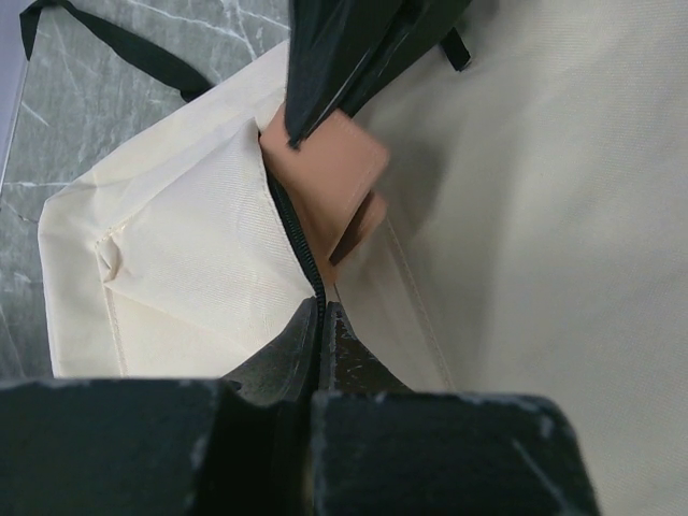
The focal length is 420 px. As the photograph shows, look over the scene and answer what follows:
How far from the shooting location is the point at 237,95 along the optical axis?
277 mm

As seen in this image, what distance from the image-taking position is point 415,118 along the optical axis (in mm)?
218

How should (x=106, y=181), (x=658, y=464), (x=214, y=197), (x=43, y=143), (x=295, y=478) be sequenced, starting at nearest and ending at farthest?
(x=295, y=478), (x=658, y=464), (x=214, y=197), (x=106, y=181), (x=43, y=143)

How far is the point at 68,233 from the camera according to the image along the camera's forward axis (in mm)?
296

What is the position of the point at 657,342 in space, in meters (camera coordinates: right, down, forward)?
(0.124, 0.032, 0.164)

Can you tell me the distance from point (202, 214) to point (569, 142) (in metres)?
0.18

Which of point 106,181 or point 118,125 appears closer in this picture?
point 106,181

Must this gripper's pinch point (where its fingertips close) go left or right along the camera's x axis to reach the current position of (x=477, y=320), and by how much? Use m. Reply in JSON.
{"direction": "right", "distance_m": 0.068}

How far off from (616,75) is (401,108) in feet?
0.32

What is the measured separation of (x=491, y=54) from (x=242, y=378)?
0.20 metres

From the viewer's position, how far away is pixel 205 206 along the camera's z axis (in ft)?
0.73

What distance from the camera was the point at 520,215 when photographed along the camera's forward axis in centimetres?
19.0

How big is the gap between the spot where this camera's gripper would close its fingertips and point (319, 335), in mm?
37

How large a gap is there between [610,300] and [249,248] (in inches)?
6.26

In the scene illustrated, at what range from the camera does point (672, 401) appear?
16.2cm

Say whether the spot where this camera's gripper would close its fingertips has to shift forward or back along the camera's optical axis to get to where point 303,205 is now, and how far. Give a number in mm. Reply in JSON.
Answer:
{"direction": "forward", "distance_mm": 40}

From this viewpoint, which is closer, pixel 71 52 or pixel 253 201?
pixel 253 201

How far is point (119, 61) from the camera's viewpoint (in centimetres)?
39.6

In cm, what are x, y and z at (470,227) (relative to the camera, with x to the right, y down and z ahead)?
(6.0, -1.6, 19.9)

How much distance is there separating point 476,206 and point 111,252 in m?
0.24

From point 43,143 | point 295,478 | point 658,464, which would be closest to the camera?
point 295,478

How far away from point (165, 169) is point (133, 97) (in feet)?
0.47

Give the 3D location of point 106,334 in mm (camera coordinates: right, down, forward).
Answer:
(-155, 49, 275)

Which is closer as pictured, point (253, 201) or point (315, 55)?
point (315, 55)

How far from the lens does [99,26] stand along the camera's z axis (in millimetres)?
413

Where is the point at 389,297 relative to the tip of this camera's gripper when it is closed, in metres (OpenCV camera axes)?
(0.030, 0.001, 0.065)

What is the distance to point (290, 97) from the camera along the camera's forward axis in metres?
0.18
